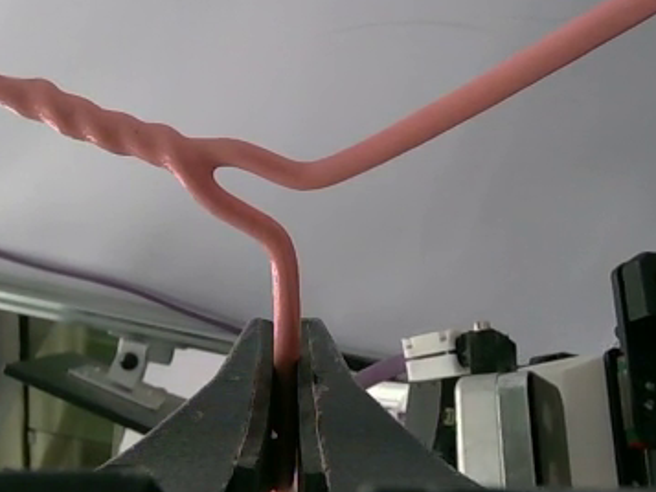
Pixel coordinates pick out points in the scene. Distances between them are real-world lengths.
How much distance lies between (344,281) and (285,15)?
0.327 meters

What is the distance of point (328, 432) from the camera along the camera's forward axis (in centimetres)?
8.6

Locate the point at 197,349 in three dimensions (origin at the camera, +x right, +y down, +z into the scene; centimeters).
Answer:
(-16.2, 12.8, 89.2)

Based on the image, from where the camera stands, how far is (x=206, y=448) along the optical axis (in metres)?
0.080

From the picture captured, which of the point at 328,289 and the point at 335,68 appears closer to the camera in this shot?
the point at 335,68

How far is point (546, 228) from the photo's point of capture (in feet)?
2.582

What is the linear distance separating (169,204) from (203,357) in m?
0.223

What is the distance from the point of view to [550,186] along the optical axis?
2.467 feet

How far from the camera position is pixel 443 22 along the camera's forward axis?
653 millimetres

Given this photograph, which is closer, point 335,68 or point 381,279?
point 335,68

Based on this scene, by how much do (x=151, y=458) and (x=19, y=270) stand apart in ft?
2.850

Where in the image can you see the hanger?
[285,279]

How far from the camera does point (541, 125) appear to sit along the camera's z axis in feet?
2.318

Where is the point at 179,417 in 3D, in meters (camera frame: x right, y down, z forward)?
(-0.019, 0.022, 0.091)

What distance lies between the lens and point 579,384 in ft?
0.789

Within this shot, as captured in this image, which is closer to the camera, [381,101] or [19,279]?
[381,101]

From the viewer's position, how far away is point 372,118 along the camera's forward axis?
0.723 metres

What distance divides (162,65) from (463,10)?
0.958 ft
